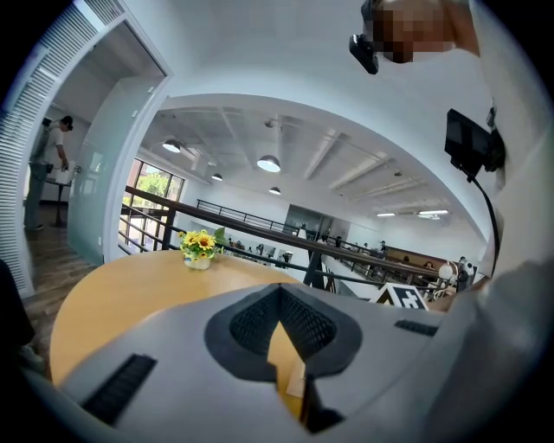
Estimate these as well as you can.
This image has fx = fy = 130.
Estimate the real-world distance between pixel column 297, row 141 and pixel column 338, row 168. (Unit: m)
approximately 1.911 m

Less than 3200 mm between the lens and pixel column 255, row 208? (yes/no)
no

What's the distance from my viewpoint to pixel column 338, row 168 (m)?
approximately 4.356 m

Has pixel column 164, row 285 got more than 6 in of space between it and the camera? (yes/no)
yes

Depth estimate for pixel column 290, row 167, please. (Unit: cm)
approximately 531.0 cm

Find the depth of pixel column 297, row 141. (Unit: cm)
approximately 353.2 cm

